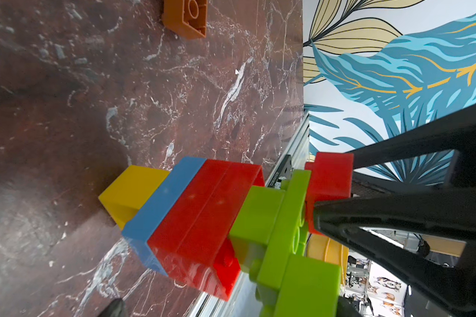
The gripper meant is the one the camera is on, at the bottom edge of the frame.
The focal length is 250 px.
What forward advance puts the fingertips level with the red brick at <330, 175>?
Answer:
49 mm
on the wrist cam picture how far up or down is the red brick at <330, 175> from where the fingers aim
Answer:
26 mm up
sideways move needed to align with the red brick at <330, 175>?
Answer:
53 mm to the right
